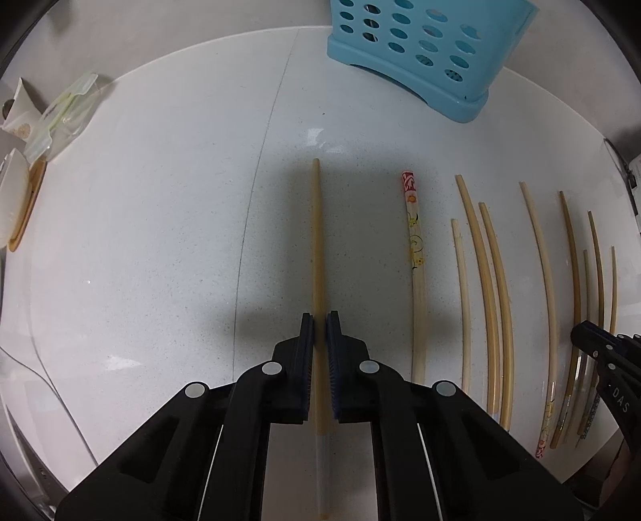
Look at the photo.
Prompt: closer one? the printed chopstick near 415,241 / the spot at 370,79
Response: the printed chopstick near 415,241

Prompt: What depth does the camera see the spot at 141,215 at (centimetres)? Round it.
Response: 15 cm

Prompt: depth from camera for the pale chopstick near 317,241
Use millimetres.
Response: 141 mm

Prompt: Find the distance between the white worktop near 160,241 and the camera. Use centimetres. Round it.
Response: 15 cm

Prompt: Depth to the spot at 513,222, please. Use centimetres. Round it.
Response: 14 cm

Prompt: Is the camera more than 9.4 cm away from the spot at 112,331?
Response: yes

